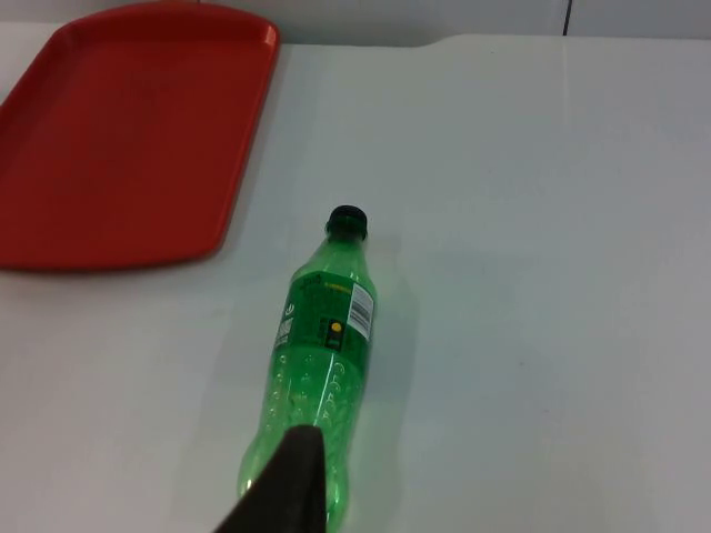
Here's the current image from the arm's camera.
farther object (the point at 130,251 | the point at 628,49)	The point at 628,49
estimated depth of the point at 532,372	45.4 centimeters
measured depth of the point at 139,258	53.3 centimeters
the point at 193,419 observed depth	44.7 centimeters
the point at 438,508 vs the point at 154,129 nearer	The point at 438,508
